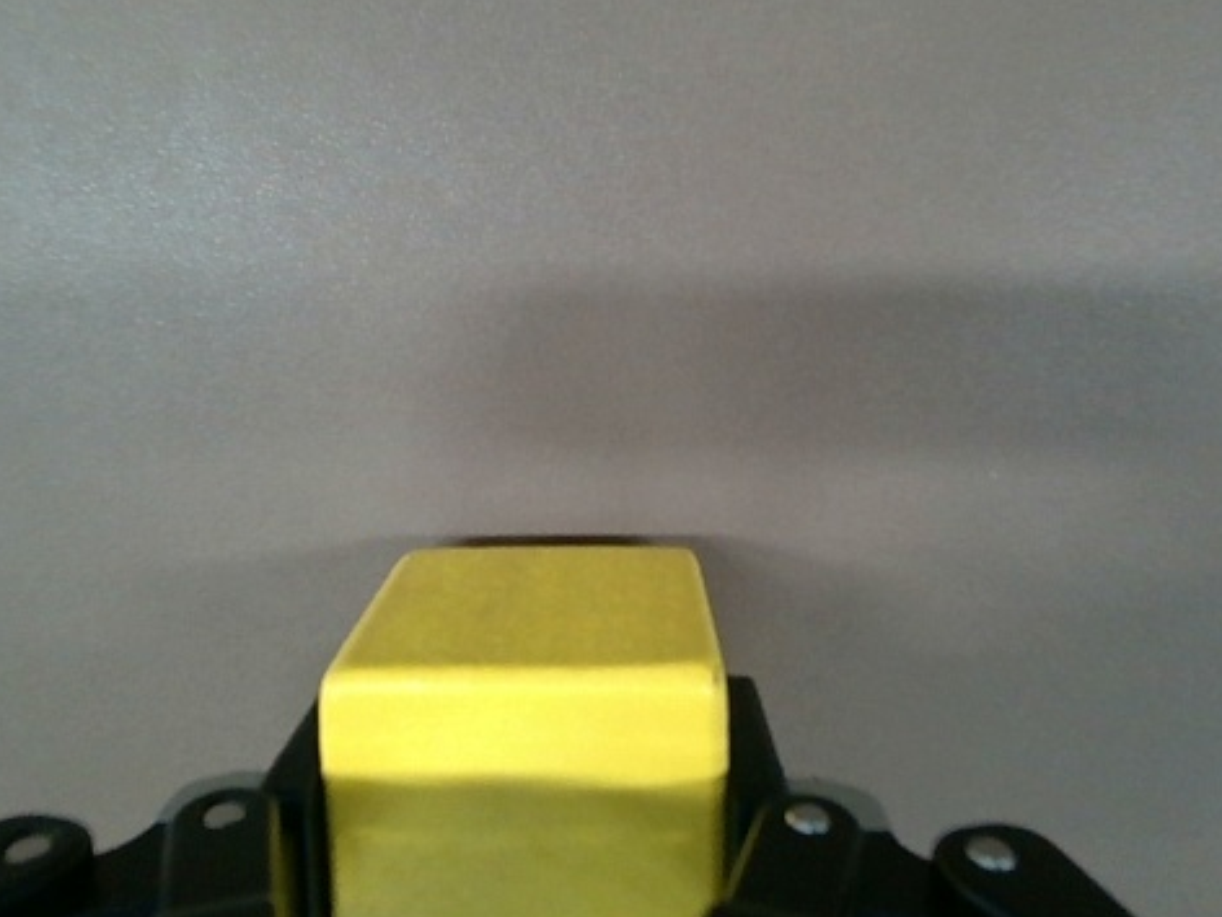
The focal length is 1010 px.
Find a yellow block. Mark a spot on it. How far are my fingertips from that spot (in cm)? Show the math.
Where the fingertips would meet: pixel (549, 731), depth ≈ 16.4 cm
Yellow block: pixel (524, 705), depth ≈ 11.8 cm
Ahead = object depth - fingertip depth = 11.8 - 16.4 = -4.6 cm
Right of the fingertips ≈ 0.0 cm
Down from the fingertips ≈ -2.0 cm
Straight-line distance = sqrt(ahead^2 + right^2 + down^2) = sqrt((-4.6)^2 + 0.0^2 + (-2.0)^2) = 5.0 cm
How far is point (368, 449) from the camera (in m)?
0.173
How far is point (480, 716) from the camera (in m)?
0.118
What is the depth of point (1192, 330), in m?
0.168
